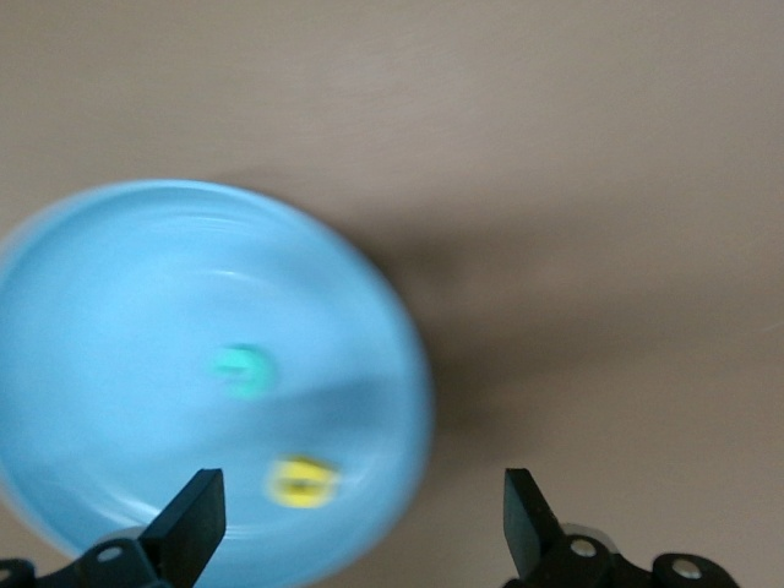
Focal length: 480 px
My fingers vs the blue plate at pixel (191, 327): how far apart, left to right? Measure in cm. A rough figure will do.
8 centimeters left, more or less.
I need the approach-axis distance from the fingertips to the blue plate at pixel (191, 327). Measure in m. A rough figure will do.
Something like 0.06 meters.
